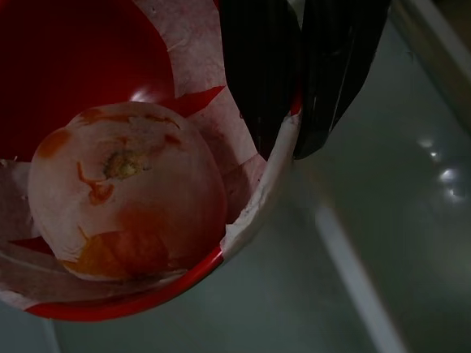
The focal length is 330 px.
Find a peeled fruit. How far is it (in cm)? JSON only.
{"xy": [128, 198], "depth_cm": 9.8}
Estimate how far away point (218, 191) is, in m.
0.117
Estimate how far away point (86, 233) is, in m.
0.098
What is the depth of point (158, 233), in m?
0.099
